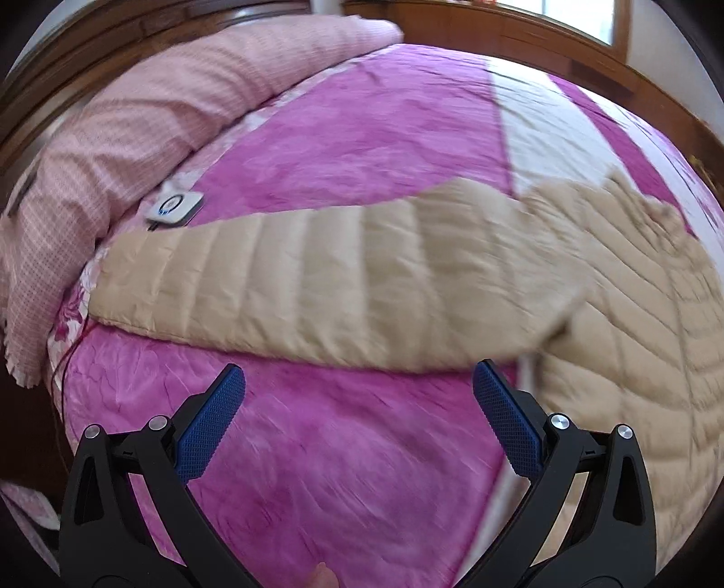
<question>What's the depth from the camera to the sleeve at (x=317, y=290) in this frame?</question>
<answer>19.6 centimeters.</answer>
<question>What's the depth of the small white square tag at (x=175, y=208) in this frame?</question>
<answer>28.9 centimeters.</answer>
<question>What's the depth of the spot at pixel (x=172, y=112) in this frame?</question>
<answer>28.7 centimeters.</answer>
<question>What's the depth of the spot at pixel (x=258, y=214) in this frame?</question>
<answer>24.8 centimeters.</answer>
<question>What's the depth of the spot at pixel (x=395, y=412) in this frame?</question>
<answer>15.5 centimeters.</answer>
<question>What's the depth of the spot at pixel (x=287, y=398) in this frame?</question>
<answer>16.4 centimeters.</answer>
